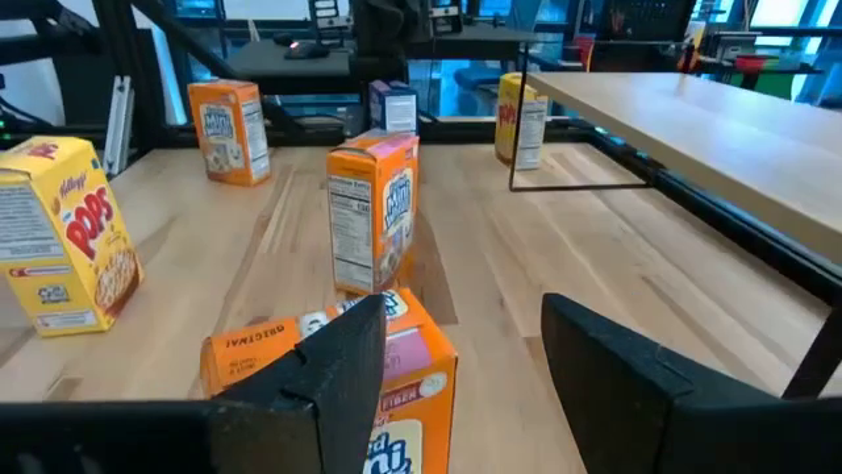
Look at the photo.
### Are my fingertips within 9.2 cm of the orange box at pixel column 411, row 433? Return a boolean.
True

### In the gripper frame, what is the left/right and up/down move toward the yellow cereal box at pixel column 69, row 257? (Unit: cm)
Go 24.8 cm left and 5.3 cm down.

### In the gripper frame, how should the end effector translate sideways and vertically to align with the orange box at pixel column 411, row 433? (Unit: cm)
It's 1.7 cm left and 5.6 cm down in the gripper's frame.

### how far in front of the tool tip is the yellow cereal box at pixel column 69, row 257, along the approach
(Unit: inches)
It's 6.2 in.

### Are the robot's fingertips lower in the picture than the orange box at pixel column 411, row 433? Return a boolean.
False.

